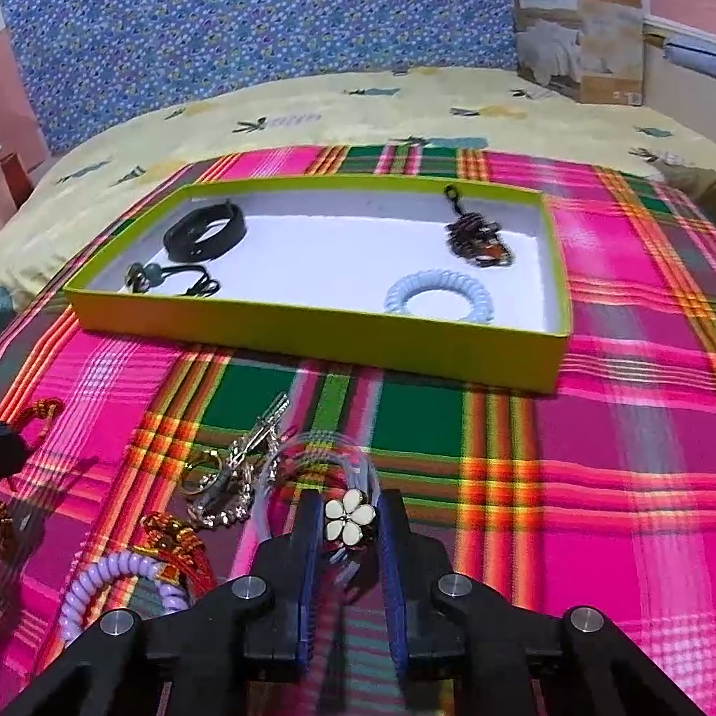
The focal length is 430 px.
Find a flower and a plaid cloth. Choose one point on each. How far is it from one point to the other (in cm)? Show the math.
Flower: pixel (347, 514), depth ≈ 11.9 cm
Plaid cloth: pixel (677, 492), depth ≈ 13.5 cm
Offset in the image plane ≈ 13.6 cm
Depth offset = 13.5 - 11.9 = 1.6 cm
Straight-line distance = √(offset in the image plane² + depth offset²) = √(13.6² + 1.6²) = 13.7 cm
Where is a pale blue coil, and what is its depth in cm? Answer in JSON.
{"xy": [448, 280], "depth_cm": 22.1}
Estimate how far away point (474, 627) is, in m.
0.067
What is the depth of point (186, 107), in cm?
107.7
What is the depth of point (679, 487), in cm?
13.6
